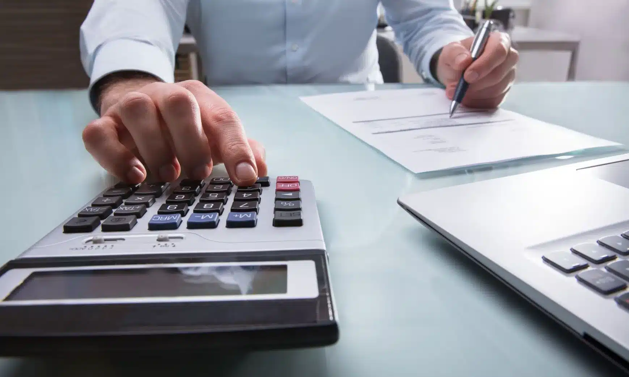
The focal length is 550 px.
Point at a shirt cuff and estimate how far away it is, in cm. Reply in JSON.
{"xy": [129, 62], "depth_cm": 55.1}
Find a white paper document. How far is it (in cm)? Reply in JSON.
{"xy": [439, 133], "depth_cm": 50.5}
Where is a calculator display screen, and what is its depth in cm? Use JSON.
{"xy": [153, 282], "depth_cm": 25.3}
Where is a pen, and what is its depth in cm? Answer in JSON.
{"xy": [475, 56], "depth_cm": 61.0}
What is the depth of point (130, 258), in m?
0.268
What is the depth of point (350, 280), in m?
0.285
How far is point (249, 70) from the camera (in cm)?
87.1
